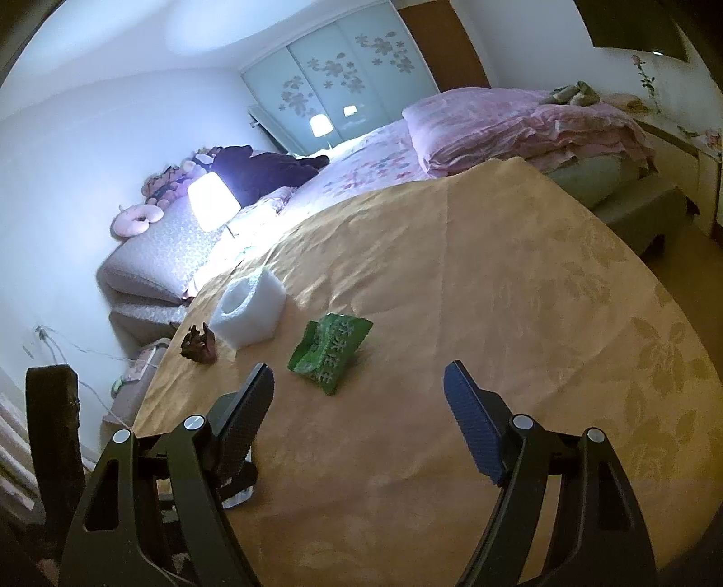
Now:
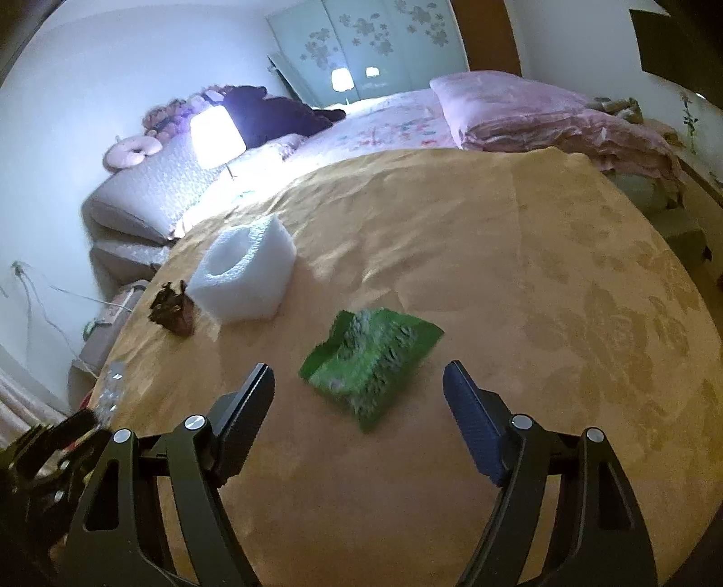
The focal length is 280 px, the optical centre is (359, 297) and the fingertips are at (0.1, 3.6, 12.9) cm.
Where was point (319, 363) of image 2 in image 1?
[300, 357]
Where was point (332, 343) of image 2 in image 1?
[306, 342]
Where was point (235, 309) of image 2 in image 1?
[245, 336]
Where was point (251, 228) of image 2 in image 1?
[249, 278]
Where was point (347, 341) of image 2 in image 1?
[315, 340]
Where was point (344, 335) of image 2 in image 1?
[313, 336]
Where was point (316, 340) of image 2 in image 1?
[297, 343]
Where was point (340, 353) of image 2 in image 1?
[312, 348]
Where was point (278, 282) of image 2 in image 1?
[273, 313]
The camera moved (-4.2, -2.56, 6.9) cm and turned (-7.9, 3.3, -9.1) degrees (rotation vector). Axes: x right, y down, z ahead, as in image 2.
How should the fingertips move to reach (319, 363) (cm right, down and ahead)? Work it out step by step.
Match in image 1: (300, 357)
Lens distortion: small
Without the rotation = (300, 357) rotated by (7.9, -3.3, 9.1) degrees = (278, 307)
Shift in y = 307 - 363 = -56 px
Pixels from centre = 307 - 297 = 10 px
Depth = (focal length * move down - pixels from centre * move ahead) / shift = (280 * (-2.56) - 10 * 6.9) / (-56) = (-716.8 - 69) / (-56) = -785.8 / (-56) = 14.0 cm
Right of the camera = (x - centre x) * depth / focal length = (319 - 359) * 14.0 / 280 = -2.0 cm
Down from the camera = (y - centre y) * depth / focal length = (363 - 297) * 14.0 / 280 = 3.3 cm
From the fingertips = (right, down, depth) - fingertips = (-2.0, 3.3, 14.0) - (0.1, 3.6, 12.9) = (-2.1, -0.3, 1.1) cm
Between the fingers? maybe
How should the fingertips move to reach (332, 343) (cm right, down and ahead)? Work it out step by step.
Match in image 1: (306, 342)
Lens distortion: small
Without the rotation = (306, 342) rotated by (7.9, -3.3, 9.1) degrees = (286, 293)
Shift in y = 293 - 343 = -50 px
Pixels from centre = 293 - 297 = -4 px
Depth = (focal length * move down - pixels from centre * move ahead) / shift = (280 * (-2.56) - (-4) * 6.9) / (-50) = (-716.8 - (-27.6)) / (-50) = -689.2 / (-50) = 13.8 cm
Right of the camera = (x - centre x) * depth / focal length = (332 - 359) * 13.8 / 280 = -1.3 cm
Down from the camera = (y - centre y) * depth / focal length = (343 - 297) * 13.8 / 280 = 2.3 cm
From the fingertips = (right, down, depth) - fingertips = (-1.3, 2.3, 13.8) - (0.1, 3.6, 12.9) = (-1.4, -1.3, 0.9) cm
Between the fingers? maybe
